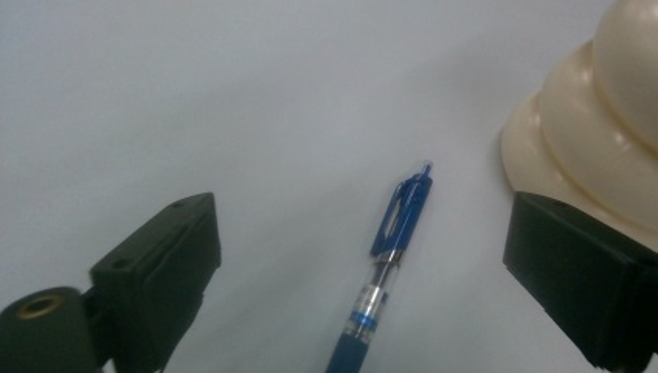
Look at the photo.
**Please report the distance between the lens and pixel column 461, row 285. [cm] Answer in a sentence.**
The distance from the camera to pixel column 461, row 285 is 15.8 cm.

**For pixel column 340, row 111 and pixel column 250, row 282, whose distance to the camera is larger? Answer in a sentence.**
Between pixel column 340, row 111 and pixel column 250, row 282, the object deeper in the scene is pixel column 340, row 111.

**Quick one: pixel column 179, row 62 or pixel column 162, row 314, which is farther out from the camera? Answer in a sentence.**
Comparing pixel column 162, row 314 with pixel column 179, row 62, the object at greater depth is pixel column 179, row 62.

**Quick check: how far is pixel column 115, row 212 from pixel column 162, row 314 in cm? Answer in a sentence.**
The distance separating pixel column 115, row 212 and pixel column 162, row 314 is roughly 10.5 cm.

